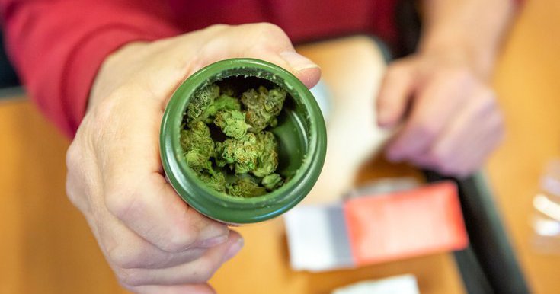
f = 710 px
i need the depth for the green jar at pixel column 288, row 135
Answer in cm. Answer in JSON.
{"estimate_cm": 30}
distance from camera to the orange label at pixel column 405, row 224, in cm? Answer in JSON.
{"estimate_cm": 47}
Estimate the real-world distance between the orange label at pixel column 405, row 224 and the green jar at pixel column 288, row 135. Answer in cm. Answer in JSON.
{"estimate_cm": 20}
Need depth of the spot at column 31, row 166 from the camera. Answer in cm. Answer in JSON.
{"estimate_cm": 48}
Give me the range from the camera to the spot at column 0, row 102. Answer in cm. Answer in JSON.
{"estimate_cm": 50}
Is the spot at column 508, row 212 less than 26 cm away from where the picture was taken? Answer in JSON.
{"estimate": false}
